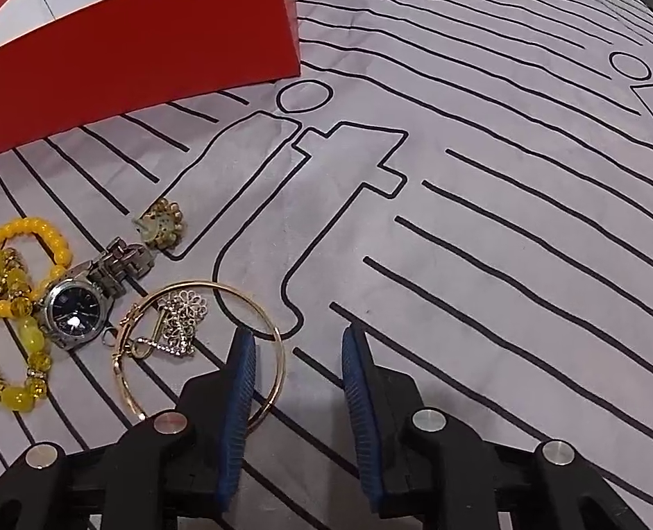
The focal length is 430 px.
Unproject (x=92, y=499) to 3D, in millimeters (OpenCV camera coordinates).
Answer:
(-43, 45, 63)

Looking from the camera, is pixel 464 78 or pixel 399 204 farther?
pixel 464 78

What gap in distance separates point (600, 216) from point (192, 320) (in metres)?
0.151

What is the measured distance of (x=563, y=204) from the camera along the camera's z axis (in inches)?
5.52

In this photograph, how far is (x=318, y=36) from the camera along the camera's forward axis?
0.206 metres

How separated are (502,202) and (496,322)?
0.147 feet

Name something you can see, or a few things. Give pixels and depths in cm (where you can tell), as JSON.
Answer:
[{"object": "thin gold bangle", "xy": [276, 358]}, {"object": "grey bedspread", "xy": [506, 199], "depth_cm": 14.5}]

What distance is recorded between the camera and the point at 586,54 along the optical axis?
0.582 feet

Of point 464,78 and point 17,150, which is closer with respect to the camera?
point 464,78

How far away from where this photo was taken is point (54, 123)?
194 mm

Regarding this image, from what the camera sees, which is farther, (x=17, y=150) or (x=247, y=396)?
(x=17, y=150)

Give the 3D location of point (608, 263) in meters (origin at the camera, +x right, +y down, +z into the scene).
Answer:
(0.099, 0.001, 0.127)

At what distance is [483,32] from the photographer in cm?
19.3

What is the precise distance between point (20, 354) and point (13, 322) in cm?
1.7

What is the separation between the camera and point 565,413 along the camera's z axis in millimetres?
109

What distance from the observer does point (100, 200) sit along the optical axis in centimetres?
17.0

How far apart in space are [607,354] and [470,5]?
0.202 m

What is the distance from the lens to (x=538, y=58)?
178 mm
